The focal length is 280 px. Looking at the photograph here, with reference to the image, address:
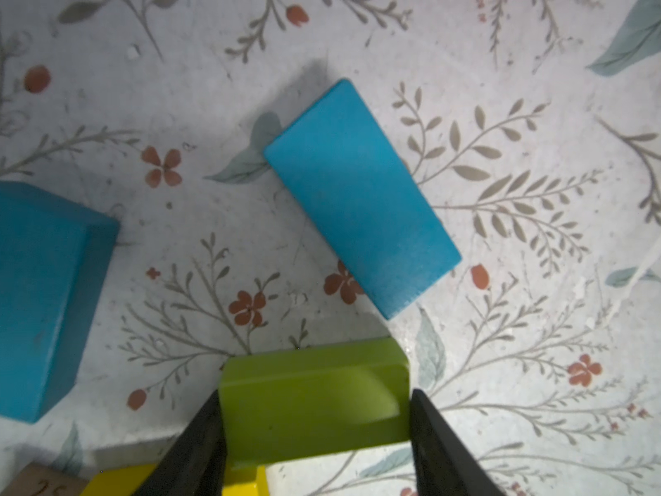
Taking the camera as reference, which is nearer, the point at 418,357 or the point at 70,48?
the point at 70,48

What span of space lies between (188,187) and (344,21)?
66 millimetres

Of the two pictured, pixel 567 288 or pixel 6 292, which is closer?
pixel 6 292

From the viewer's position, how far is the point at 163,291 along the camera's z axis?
0.089 metres

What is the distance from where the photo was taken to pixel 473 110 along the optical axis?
0.092 meters

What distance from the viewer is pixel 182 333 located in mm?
92

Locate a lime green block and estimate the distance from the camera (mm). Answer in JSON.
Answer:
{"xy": [308, 408], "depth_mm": 86}

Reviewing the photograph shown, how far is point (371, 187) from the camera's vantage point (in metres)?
0.078

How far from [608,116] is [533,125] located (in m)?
0.027

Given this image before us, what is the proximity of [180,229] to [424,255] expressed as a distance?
0.076 m

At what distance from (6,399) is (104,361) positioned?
0.075 feet

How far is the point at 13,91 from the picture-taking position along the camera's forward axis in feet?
0.241

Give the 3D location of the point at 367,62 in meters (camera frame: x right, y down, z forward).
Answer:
(0.011, -0.053, 0.085)

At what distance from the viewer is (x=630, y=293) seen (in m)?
0.114

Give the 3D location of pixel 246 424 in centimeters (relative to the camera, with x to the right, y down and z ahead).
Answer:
(-2.6, 5.1, 8.4)

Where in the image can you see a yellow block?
(241, 484)

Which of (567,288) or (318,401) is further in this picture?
(567,288)

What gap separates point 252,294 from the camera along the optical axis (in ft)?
0.305

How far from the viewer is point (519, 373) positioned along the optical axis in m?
0.114
